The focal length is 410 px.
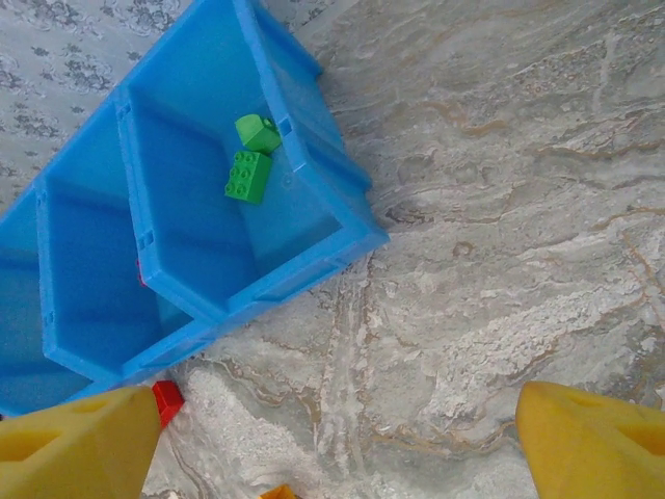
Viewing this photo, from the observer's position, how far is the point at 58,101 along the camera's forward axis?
18.59 inches

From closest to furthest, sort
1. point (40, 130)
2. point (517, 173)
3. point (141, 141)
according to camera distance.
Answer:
point (517, 173)
point (141, 141)
point (40, 130)

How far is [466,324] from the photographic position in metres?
0.284

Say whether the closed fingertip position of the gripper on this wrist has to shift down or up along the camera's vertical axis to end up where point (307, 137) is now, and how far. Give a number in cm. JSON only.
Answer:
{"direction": "up", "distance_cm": 10.8}

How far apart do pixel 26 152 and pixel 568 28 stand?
0.630 m

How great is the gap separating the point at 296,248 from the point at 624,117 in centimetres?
26.1

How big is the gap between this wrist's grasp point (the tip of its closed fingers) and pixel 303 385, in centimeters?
26.6

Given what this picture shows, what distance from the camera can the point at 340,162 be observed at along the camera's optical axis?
29.6cm

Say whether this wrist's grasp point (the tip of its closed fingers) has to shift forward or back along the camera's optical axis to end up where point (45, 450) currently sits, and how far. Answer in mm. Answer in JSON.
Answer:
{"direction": "back", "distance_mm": 30}

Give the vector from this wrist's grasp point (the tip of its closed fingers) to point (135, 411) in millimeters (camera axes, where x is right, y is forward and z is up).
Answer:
(-43, -9, 2)

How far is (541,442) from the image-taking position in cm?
8.4

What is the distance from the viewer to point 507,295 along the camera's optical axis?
273 mm

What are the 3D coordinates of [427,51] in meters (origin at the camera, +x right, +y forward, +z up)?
(0.078, 0.337, 0.166)

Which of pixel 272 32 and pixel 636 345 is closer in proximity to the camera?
pixel 636 345

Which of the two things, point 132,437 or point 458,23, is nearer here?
point 132,437

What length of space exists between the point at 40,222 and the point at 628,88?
1.720 feet

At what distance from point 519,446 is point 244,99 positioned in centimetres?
38.4

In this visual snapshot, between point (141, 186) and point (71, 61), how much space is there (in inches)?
8.60

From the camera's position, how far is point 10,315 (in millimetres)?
487

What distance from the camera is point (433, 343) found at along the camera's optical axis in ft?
0.963

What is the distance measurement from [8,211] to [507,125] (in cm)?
53.6

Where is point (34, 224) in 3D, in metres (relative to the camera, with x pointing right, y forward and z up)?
(-0.364, 0.488, 0.032)

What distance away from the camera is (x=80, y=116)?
0.501 m

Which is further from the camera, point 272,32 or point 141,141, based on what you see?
point 141,141

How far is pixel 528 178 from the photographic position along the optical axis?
0.278m

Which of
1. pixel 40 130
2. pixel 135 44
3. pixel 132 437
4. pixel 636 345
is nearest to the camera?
pixel 132 437

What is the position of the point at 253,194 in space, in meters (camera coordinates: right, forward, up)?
(-0.078, 0.393, 0.053)
